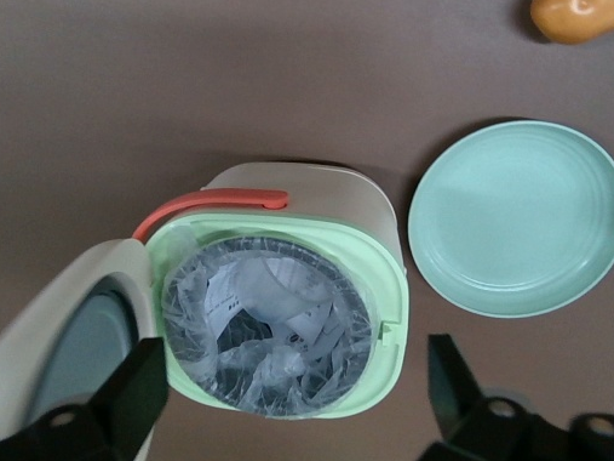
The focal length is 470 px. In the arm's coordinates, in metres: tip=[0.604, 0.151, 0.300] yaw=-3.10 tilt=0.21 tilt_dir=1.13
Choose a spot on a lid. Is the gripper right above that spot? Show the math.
Lid: at (49, 342)
Going straight down, the gripper lands at: (353, 130)
Error right in the picture ≈ -0.114 m
Error up in the picture ≈ -0.029 m
Picture right, in the arm's axes = (cos(yaw), sin(yaw)) = (cos(-3.10), sin(-3.10)) = (-0.999, -0.042)
Picture up, in the arm's axes = (-sin(yaw), cos(yaw)) = (0.042, -0.999)
Move = error right · picture right + error up · picture up = -0.114 · (-0.999, -0.042) + (-0.029) · (0.042, -0.999) = (0.113, 0.034) m
New position = tip + move = (0.604, 0.151) + (0.113, 0.034) = (0.717, 0.185) m
Length of the move = √(0.113² + 0.034²) = 0.118 m
Lined up (within 0.02 m)? 0.118 ≥ 0.02, so no
